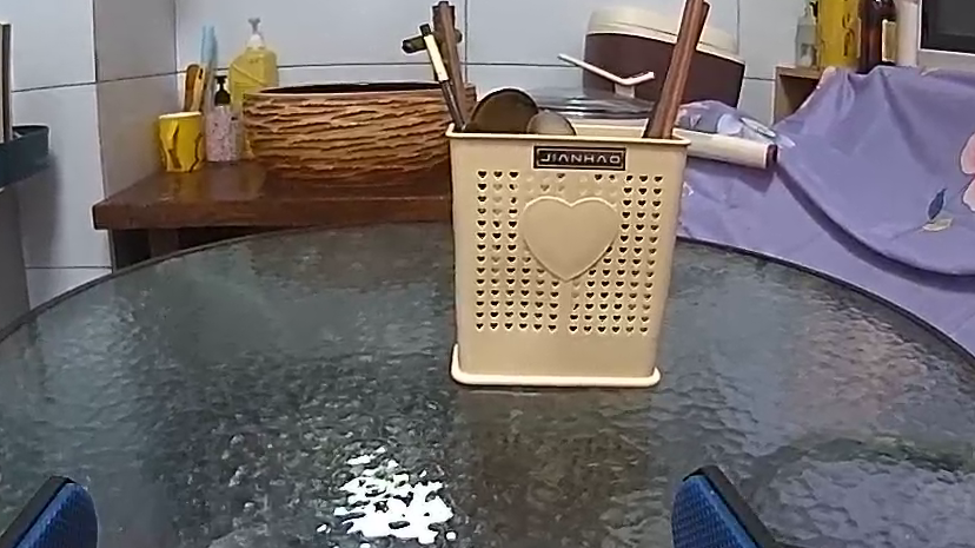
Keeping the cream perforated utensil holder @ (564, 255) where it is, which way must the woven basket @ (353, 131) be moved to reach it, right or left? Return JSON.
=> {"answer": "right"}
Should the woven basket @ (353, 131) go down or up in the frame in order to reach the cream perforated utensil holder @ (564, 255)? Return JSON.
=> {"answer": "down"}
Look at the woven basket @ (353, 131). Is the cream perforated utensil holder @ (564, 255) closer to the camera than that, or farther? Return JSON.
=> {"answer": "closer"}
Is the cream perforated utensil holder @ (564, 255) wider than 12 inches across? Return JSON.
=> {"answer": false}
